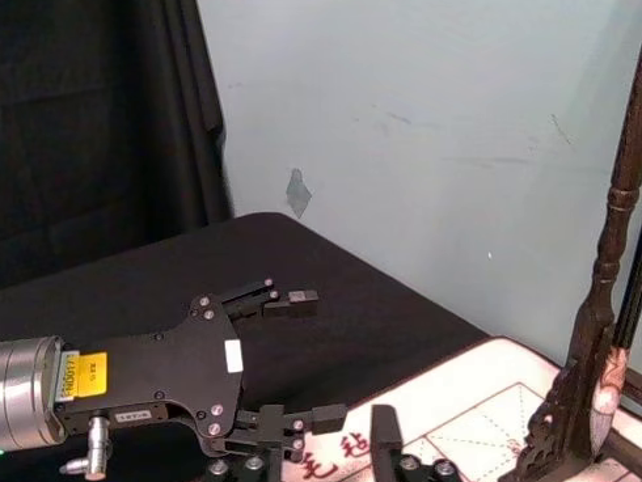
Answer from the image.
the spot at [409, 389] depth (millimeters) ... 422
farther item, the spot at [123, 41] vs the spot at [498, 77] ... spot at [123, 41]
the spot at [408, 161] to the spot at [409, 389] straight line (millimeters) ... 225
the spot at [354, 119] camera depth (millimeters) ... 572
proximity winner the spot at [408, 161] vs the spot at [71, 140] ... spot at [408, 161]
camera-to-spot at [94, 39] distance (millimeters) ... 801
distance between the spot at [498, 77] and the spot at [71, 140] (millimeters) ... 682
